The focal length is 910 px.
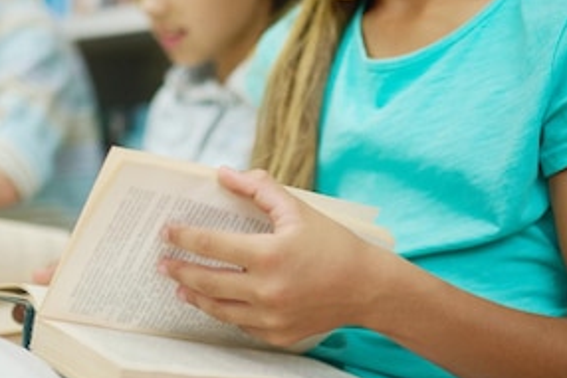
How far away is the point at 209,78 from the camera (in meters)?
1.16

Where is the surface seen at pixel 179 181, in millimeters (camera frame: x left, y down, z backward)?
(55, -4, -478)

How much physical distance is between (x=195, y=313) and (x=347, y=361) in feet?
0.49

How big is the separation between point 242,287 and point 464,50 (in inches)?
10.6

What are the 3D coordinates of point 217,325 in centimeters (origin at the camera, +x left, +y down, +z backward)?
(4, 8, -55)

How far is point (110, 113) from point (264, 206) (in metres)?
1.12

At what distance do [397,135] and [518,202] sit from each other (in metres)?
0.10

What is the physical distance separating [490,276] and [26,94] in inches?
34.0

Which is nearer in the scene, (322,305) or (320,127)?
(322,305)

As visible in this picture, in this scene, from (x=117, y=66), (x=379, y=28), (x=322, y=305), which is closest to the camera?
(x=322, y=305)

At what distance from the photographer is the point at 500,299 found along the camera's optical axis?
0.62 meters

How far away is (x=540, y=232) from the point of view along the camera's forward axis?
631 mm

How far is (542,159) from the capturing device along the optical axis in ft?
2.01

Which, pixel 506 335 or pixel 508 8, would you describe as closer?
pixel 506 335

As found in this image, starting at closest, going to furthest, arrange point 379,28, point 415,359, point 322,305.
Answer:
point 322,305
point 415,359
point 379,28

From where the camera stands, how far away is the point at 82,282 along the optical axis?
0.51m

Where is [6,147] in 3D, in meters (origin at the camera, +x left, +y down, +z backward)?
(0.39, -0.06, -1.25)

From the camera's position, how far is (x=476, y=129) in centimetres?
63

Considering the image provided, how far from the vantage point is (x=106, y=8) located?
143cm

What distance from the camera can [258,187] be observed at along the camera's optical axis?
0.49 meters

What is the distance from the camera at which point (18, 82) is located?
1.30m

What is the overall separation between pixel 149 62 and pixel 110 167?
4.21 feet
